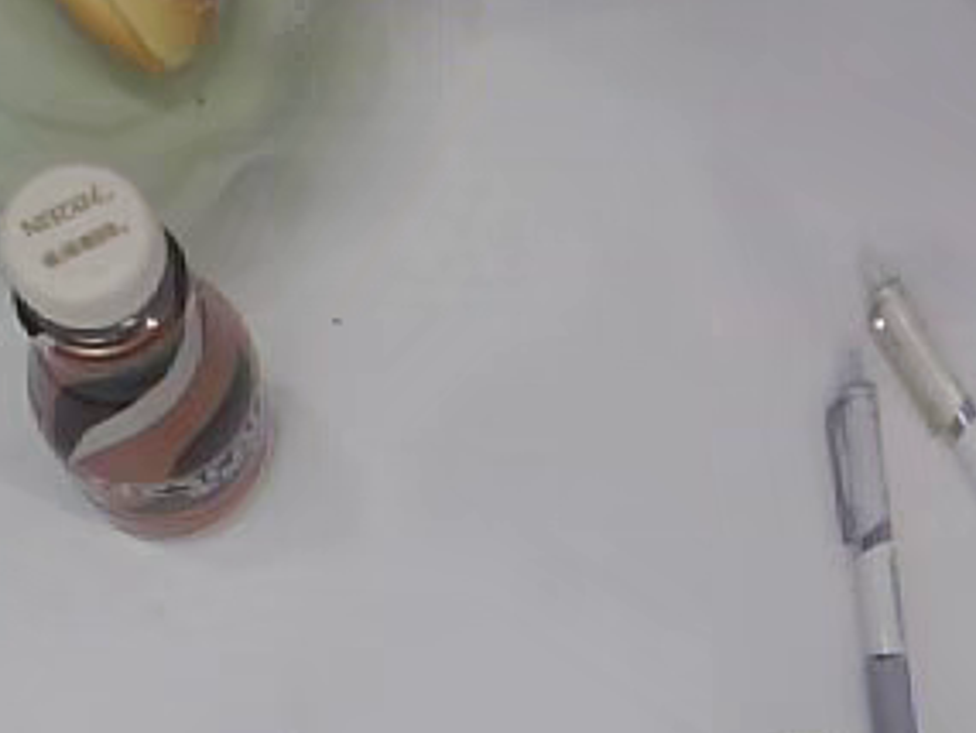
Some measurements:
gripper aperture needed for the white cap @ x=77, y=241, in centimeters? 3.4 centimeters
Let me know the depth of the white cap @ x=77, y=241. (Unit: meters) 0.345 meters
